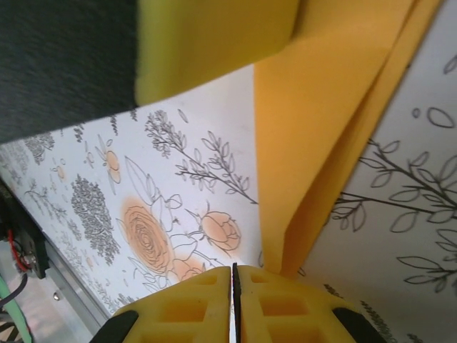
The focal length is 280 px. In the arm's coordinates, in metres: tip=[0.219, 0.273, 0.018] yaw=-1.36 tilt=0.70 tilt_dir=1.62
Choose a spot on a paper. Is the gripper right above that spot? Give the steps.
Paper: at (321, 128)
Where the gripper would land: (249, 264)
Offset right in the picture: about 0.022 m
Offset up in the picture: about 0.051 m
Picture right, in the arm's axes = (cos(yaw), sin(yaw)) = (cos(-1.36), sin(-1.36)) = (0.209, -0.978)
Picture up, in the arm's axes = (-sin(yaw), cos(yaw)) = (0.978, 0.209)
Move = offset right * picture right + offset up * picture up = 0.022 * (0.209, -0.978) + 0.051 * (0.978, 0.209) = (0.054, -0.011) m
Goal = tip + move = (0.219, 0.273) + (0.054, -0.011) = (0.273, 0.262) m
Length of the move = sqrt(0.054^2 + (-0.011)^2) = 0.055 m
Lined up (within 0.02 m)? 0.055 >= 0.02, so no
